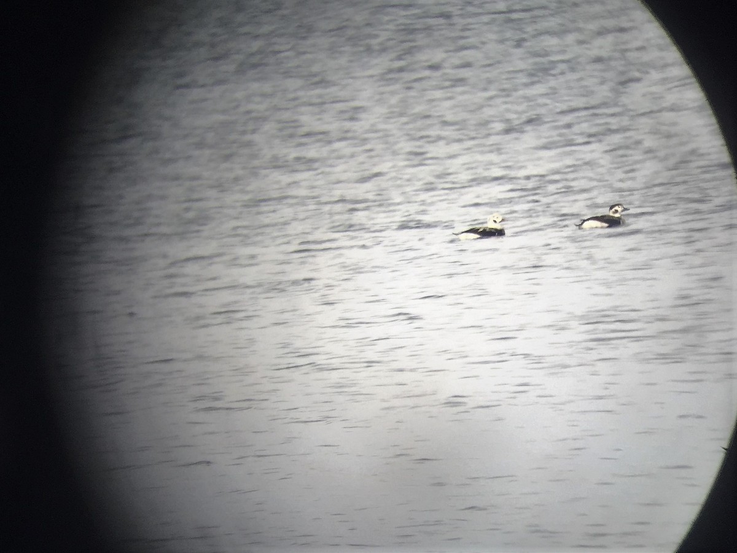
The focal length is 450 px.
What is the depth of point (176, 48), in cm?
363.8
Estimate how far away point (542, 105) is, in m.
3.50
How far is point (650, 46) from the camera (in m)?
3.46
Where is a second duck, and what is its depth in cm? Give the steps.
Position in the image: (483, 230)
Endpoints: (458, 237), (503, 220)
Size in the image = √((503 - 458)² + (237 - 220)²) = 48 px
Physical size ≈ 38.1 cm
Depth = focal length × physical size / size in the image = 450 × 38.1 / 48 = 357.2 cm
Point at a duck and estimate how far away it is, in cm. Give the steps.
Position in the image: (605, 219)
Endpoints: (578, 227), (629, 210)
Size in the image = √((629 - 578)² + (227 - 210)²) = 54 px
Physical size ≈ 40.9 cm
Depth = focal length × physical size / size in the image = 450 × 40.9 / 54 = 340.8 cm
